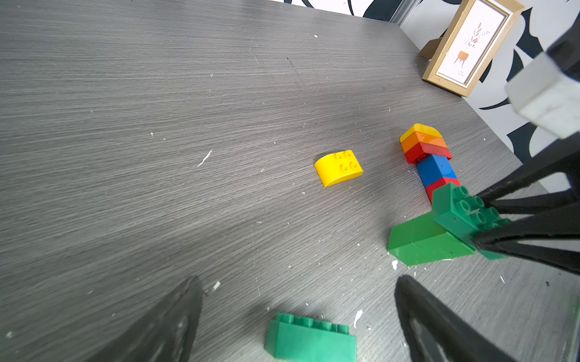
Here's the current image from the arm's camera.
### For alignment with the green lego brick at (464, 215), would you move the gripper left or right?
Right.

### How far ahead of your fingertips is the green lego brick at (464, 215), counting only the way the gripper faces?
0.067 metres.

